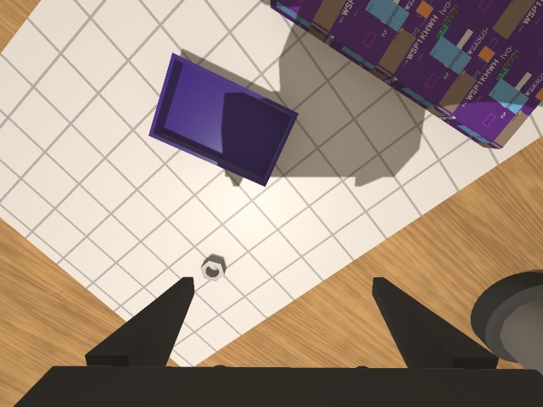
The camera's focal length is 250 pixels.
<question>Compute the depth of the nut at pixel [212, 273] in camera coordinates.</question>
<answer>235 millimetres</answer>
<question>Check: the spot at [338, 106] nearer than 100 millimetres to camera? Write 1 for yes and 0 for no.</question>
<answer>0</answer>
<question>So how far is the nut at pixel [212, 273] from the tray at pixel [221, 121]?</question>
<answer>136 millimetres</answer>
<question>The spot at [215, 222] vs the spot at [257, 19]: is the first one nearer the camera? Write 1 for yes and 0 for no.</question>
<answer>0</answer>
<question>Does the tray at pixel [221, 121] lie beyond 260 millimetres of the camera? Write 1 for yes and 0 for no.</question>
<answer>0</answer>
<question>Along the viewing direction, how far away is the spot at [361, 110]?</question>
<answer>194 millimetres</answer>
<question>What's the depth of the spot at [305, 341] in this frame?</question>
<answer>265 millimetres</answer>
<question>how far the spot at [431, 61] from the spot at [130, 303]</question>
<answer>327 millimetres</answer>
